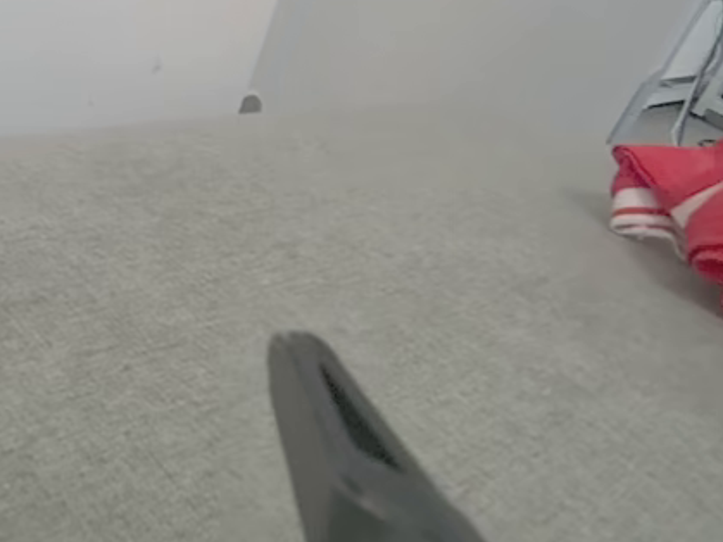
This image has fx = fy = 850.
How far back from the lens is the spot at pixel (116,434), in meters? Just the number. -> 0.186
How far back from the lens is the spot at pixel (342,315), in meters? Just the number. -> 0.261
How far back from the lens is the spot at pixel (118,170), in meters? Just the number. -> 0.295
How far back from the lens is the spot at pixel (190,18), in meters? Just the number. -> 0.596
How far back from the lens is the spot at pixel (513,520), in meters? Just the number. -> 0.218
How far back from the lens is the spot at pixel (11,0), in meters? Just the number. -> 0.457
